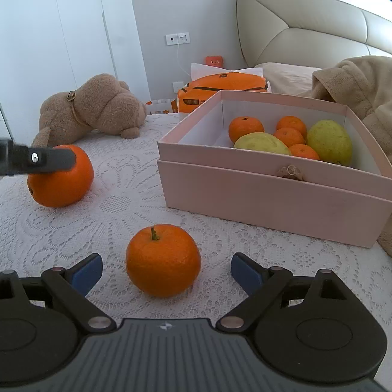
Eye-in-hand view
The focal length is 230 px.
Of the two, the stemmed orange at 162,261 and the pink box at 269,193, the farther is the pink box.
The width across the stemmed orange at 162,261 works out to 0.05 m.
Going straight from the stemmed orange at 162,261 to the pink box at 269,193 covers 0.09 m.
